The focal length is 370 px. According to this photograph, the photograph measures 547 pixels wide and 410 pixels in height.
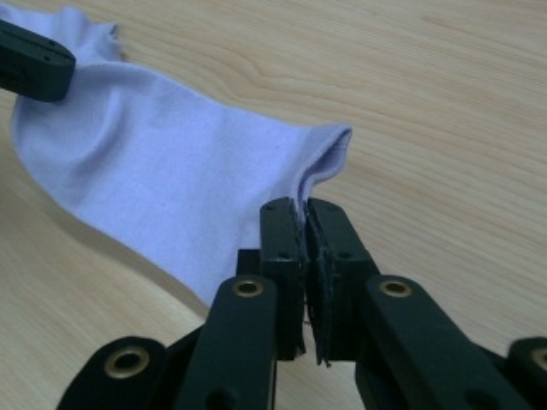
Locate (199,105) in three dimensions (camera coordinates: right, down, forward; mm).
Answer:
(-37, -50, 184)

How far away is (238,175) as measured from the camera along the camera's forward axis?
0.16 metres

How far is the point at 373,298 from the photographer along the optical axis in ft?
0.22

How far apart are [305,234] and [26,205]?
0.20m

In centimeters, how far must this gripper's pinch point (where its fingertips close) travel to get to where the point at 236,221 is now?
4.3

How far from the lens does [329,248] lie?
0.265 ft

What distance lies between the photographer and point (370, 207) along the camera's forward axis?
0.20m

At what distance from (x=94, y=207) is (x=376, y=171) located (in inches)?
5.86

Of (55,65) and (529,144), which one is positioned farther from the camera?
(529,144)

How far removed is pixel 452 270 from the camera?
17.2 cm

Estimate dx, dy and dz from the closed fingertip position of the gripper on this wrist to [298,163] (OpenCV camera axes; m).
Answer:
(0.002, -0.021, 0.018)

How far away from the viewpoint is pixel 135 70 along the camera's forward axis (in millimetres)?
179

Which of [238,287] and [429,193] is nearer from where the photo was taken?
[238,287]

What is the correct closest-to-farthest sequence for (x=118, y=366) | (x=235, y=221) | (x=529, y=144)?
1. (x=118, y=366)
2. (x=235, y=221)
3. (x=529, y=144)

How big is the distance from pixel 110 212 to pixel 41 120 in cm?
5.7

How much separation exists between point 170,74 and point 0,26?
4.90 inches

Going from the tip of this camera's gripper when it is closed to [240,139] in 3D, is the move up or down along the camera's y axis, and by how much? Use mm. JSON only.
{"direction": "up", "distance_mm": 36}

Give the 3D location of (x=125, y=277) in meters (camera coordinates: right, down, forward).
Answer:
(-0.076, 0.037, 0.190)

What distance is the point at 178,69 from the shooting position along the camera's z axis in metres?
0.28

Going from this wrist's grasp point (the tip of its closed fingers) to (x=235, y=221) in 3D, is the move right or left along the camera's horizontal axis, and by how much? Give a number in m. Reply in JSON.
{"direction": "left", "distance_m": 0.022}

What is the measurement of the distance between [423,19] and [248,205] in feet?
0.72

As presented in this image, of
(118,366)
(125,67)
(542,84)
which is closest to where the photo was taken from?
(118,366)

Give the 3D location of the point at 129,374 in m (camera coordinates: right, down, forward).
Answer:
(-0.021, 0.024, 0.053)

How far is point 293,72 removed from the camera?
0.848 feet

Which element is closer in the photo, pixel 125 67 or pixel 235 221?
pixel 235 221

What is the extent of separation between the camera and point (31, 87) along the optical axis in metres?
0.16

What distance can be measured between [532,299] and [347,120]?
13.2 centimetres
